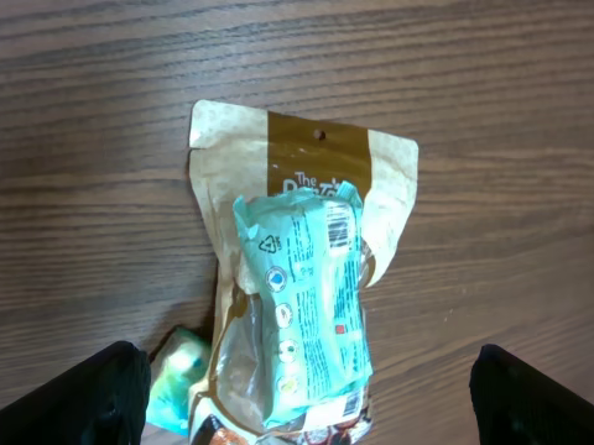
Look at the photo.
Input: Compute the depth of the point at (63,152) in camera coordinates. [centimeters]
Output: 21.1
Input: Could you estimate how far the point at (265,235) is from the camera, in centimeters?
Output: 20.0
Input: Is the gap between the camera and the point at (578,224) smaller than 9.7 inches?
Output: No.
